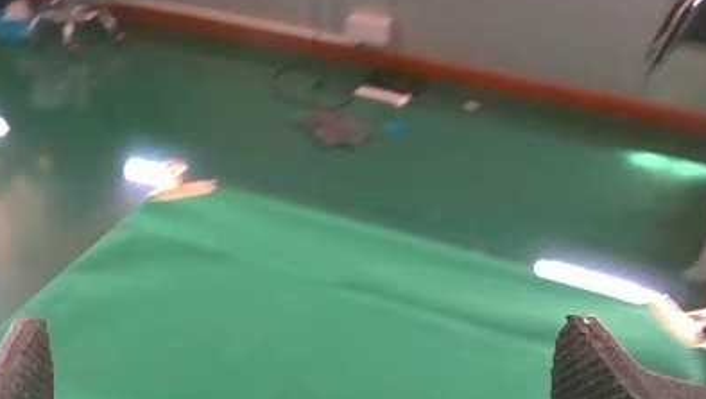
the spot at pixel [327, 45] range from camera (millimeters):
3320
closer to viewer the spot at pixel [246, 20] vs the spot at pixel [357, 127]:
spot at pixel [357, 127]
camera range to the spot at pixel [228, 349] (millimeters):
662
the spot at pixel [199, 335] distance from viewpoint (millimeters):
673
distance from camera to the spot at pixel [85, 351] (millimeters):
637
